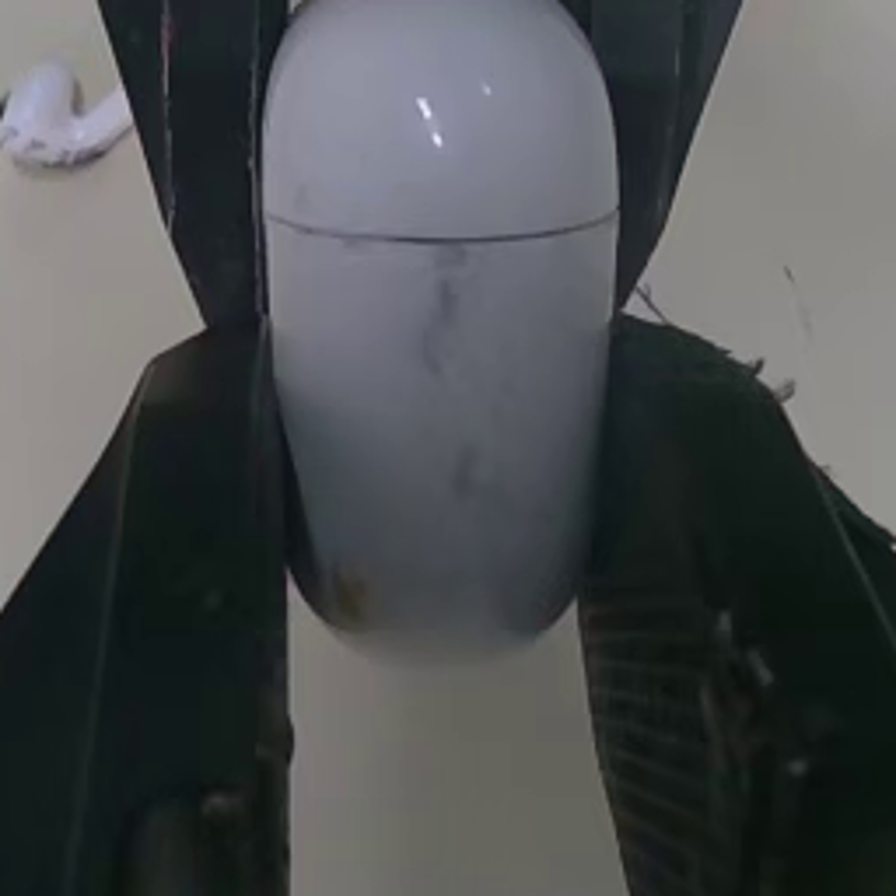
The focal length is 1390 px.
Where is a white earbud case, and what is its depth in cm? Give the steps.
Pixel: (435, 327)
Edges: (271, 308), (610, 308)
Span in the image = 610 - 271 = 339 px
Physical span: about 2.0 cm
Depth = focal length * physical span / span in the image = 1390 * 2.0 / 339 = 8.2 cm
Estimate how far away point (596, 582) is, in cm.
7.9
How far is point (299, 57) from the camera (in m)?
0.08
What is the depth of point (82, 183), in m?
0.22
